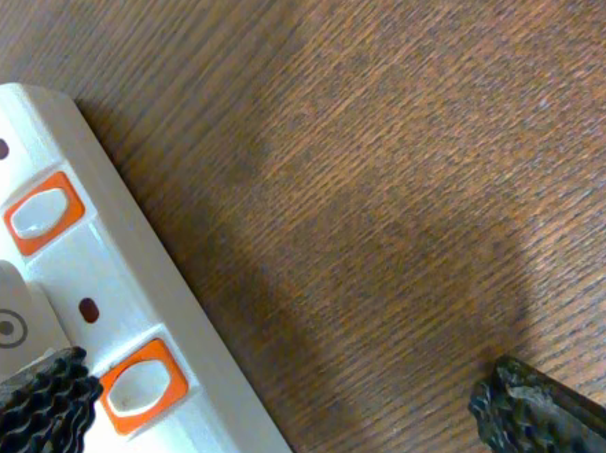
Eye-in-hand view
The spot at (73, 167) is 0.021 m above the table.
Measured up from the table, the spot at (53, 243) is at 0.027 m.
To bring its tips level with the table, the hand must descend 0.026 m.
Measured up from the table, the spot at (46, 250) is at 0.028 m.
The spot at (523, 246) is 0.000 m above the table.
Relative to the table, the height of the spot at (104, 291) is 0.026 m.
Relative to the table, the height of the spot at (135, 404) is 0.028 m.
